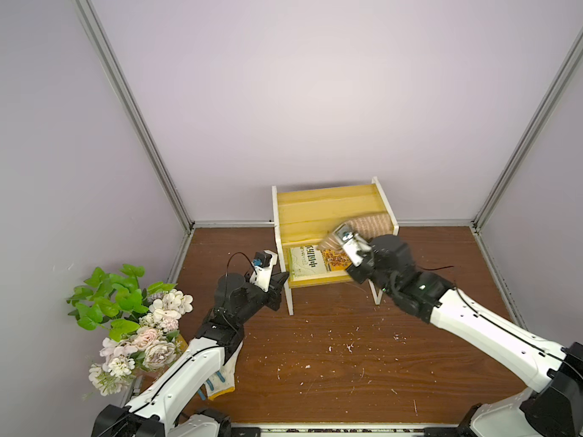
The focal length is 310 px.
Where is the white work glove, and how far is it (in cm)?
(223, 381), 84.0 cm
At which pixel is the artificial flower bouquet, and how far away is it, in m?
(143, 315), 0.662 m
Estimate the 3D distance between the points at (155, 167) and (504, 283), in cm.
129.0
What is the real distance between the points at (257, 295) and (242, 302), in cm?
7.0
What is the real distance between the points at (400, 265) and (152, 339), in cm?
51.5
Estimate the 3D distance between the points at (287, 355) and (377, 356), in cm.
26.2
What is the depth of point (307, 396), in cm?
82.8
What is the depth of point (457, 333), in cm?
52.5
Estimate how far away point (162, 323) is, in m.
0.66
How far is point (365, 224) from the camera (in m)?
0.71
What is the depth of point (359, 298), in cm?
101.8
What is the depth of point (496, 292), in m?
1.07
